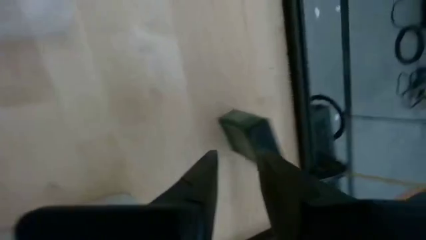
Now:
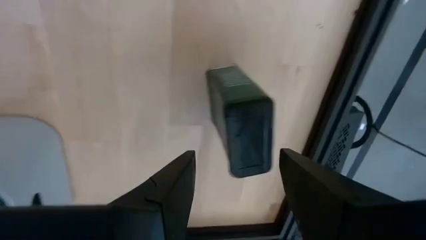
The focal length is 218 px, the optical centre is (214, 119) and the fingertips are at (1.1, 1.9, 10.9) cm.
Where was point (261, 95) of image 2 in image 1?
[261, 118]
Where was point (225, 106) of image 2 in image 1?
[246, 131]
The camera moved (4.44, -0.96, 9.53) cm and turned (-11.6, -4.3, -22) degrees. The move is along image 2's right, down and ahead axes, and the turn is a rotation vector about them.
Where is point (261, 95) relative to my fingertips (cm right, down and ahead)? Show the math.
In image 1: (261, 118)
Lens distortion: small
With the camera's turn undone = (261, 118) rotated by (11.6, 4.3, 22) degrees = (284, 96)
Disparity in x = 284 - 261 = 23 px
Pixels from centre = 284 - 214 = 70 px
Depth = (focal length · move right - pixels from centre · move ahead) / disparity = (218 · 4.44 - 70 · 9.53) / 23 = (967.92 - 667.1) / 23 = 300.82 / 23 = 13.1 cm
Right of the camera = (x - centre x) · depth / focal length = (261 - 214) · 13.1 / 218 = 2.8 cm
Down from the camera = (y - centre y) · depth / focal length = (95 - 119) · 13.1 / 218 = -1.4 cm
Offset = (right, down, depth) - fingertips = (2.8, -1.4, 13.1) - (1.1, 1.9, 10.9) = (1.7, -3.3, 2.2) cm
Between the fingers? no
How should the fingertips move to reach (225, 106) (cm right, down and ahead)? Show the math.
In image 1: (246, 131)
Lens distortion: small
With the camera's turn undone = (246, 131) rotated by (11.6, 4.3, 22) degrees = (264, 102)
Disparity in x = 264 - 225 = 39 px
Pixels from centre = 264 - 214 = 50 px
Depth = (focal length · move right - pixels from centre · move ahead) / disparity = (218 · 4.44 - 50 · 9.53) / 39 = (967.92 - 476.5) / 39 = 491.42 / 39 = 12.6 cm
Right of the camera = (x - centre x) · depth / focal length = (225 - 214) · 12.6 / 218 = 0.6 cm
Down from the camera = (y - centre y) · depth / focal length = (106 - 119) · 12.6 / 218 = -0.8 cm
Offset = (right, down, depth) - fingertips = (0.6, -0.8, 12.6) - (1.1, 1.9, 10.9) = (-0.5, -2.7, 1.7) cm
Between the fingers? no
